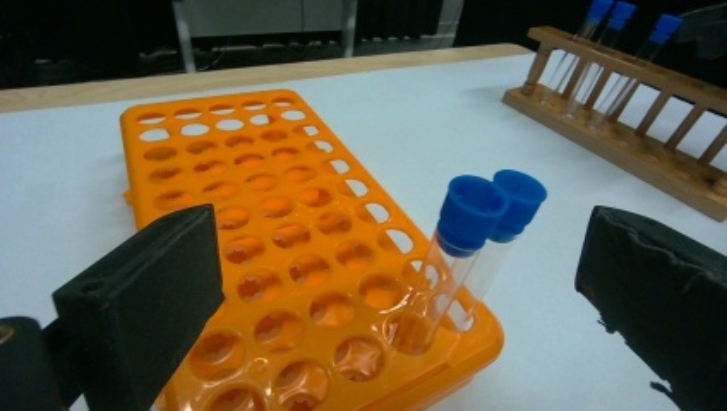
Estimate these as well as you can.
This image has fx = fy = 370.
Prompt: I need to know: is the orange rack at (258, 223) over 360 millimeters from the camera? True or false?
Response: False

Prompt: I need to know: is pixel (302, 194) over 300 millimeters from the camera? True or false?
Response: False

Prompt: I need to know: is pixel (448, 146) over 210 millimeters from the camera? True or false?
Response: True

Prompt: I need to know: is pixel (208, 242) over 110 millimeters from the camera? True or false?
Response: False

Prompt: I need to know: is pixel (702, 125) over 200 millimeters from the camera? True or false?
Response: True

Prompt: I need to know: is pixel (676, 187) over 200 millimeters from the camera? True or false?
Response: True

